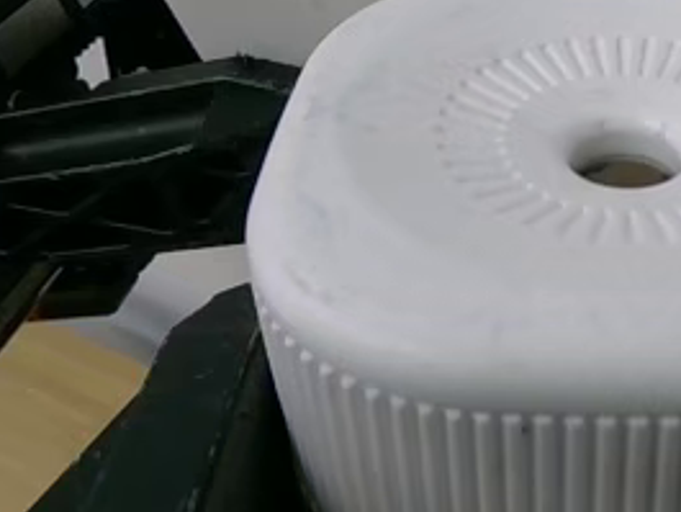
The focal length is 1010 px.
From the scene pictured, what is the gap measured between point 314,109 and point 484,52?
0.053 ft

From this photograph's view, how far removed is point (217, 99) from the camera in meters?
0.130

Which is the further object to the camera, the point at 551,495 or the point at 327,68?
the point at 327,68

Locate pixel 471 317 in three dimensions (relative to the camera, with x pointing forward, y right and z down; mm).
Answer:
(61, 8, 4)

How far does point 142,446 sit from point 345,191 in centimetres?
2.2

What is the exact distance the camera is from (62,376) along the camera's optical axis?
524 millimetres

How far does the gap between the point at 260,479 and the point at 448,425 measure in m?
0.020

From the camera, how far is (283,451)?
81 mm

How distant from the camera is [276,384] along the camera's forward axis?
80 millimetres

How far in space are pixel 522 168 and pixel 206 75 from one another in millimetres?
68

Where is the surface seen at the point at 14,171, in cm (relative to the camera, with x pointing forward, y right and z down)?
(14.7, -4.4, -1.2)

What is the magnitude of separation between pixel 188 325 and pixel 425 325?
0.031 metres

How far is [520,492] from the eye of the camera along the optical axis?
6.3 cm

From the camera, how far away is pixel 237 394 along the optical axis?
77 mm

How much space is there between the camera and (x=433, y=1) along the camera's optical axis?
0.090m

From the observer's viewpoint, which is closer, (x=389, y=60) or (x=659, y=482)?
(x=659, y=482)

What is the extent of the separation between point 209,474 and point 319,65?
0.036 m

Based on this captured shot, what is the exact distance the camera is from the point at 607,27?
8.6cm

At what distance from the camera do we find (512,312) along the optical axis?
6.1 cm

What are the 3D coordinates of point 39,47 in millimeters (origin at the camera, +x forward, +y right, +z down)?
(159, -45, -32)
